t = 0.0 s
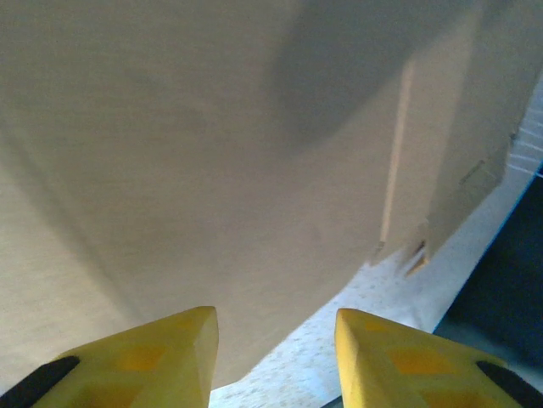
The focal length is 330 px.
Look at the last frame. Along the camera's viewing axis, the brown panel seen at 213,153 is ten centimetres out.
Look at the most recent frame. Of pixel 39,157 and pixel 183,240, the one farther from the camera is pixel 183,240.
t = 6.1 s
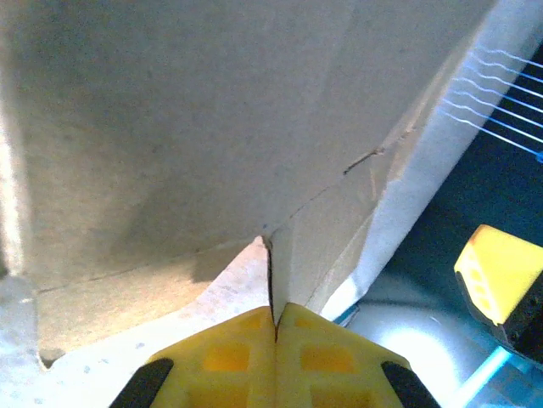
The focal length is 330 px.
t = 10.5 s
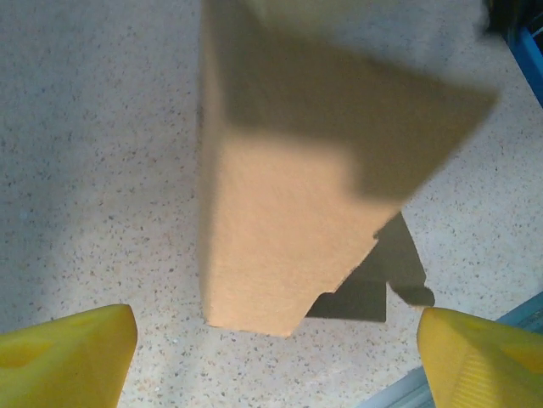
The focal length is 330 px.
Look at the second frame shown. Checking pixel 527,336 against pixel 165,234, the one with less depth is pixel 165,234.
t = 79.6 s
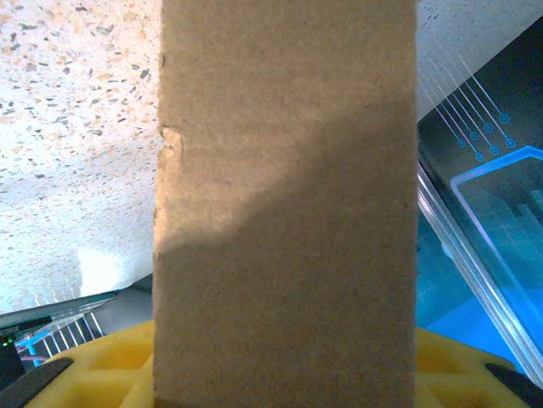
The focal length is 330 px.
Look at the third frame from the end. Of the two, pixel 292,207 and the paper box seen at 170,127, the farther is pixel 292,207.
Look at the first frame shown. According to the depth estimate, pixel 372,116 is fourteen centimetres from the camera.
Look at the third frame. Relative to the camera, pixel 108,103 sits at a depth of thirty-three centimetres.
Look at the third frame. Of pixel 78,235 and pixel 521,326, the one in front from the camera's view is pixel 78,235.
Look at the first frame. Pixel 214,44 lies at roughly eight centimetres from the camera.
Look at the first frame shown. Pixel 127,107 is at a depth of eight centimetres.
